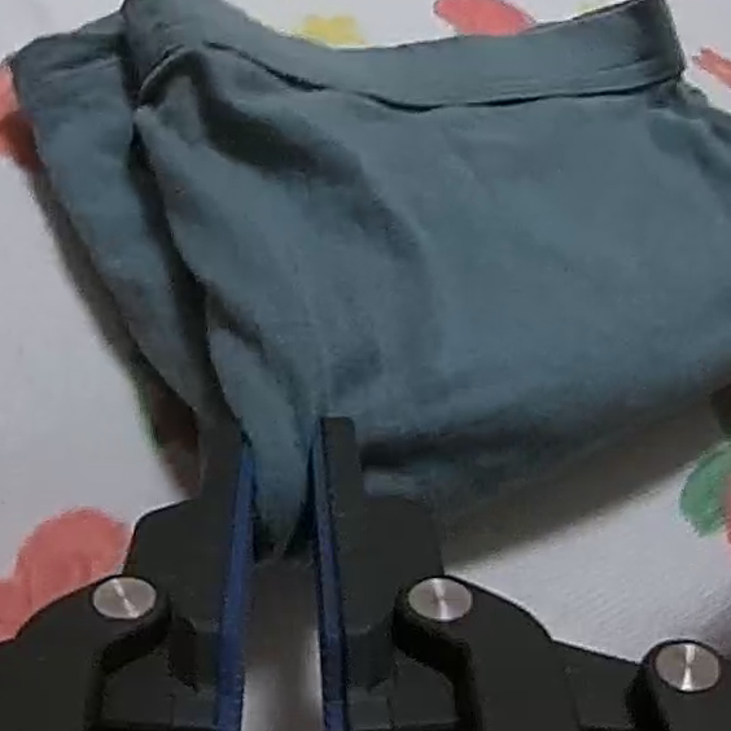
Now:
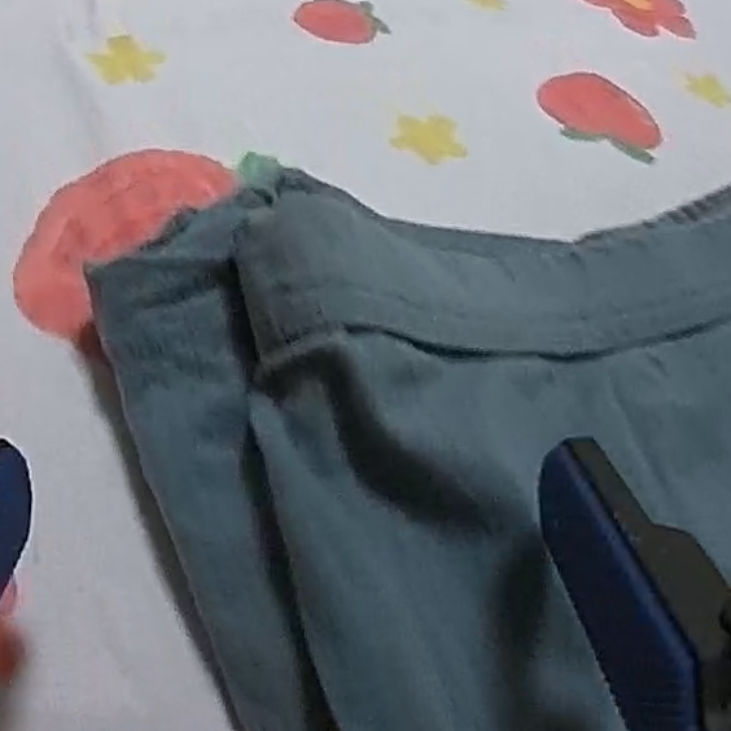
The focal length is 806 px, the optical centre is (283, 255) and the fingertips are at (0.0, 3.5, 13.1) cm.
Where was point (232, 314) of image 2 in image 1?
[124, 70]
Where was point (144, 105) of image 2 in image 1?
[83, 4]
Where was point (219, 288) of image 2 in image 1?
[114, 55]
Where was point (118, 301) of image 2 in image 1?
[33, 69]
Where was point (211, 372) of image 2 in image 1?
[108, 108]
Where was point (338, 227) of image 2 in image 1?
out of view
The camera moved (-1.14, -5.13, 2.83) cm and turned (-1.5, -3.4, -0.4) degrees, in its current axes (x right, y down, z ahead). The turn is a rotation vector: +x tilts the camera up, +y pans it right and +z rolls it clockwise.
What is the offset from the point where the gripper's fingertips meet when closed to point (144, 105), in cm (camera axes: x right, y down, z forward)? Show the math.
In image 1: (83, 4)
Lens distortion: too large to triangulate
Depth by eye ≈ 24.6 cm
Right of the camera = (x − centre x) × depth / focal length = (144 − 283) × 24.6 / 806 = -4.2 cm
Down from the camera = (y − centre y) × depth / focal length = (105 − 255) × 24.6 / 806 = -4.6 cm
Offset = (right, down, depth) − fingertips = (-4.2, -4.6, 24.6) − (0.0, 3.5, 13.1) = (-4.2, -8.1, 11.5) cm
If I closed now, would that point be between the fingertips? no
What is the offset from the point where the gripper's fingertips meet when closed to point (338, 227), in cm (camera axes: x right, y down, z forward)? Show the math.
In image 1: out of view, so can't triangulate
Depth by eye ≈ 15.7 cm
Right of the camera = (x − centre x) × depth / focal length = (338 − 283) × 15.7 / 806 = 1.1 cm
Down from the camera = (y − centre y) × depth / focal length = (227 − 255) × 15.7 / 806 = -0.5 cm
Offset = (right, down, depth) − fingertips = (1.1, -0.5, 15.7) − (0.0, 3.5, 13.1) = (1.1, -4.0, 2.6) cm
If I closed now, would that point be between the fingertips? no
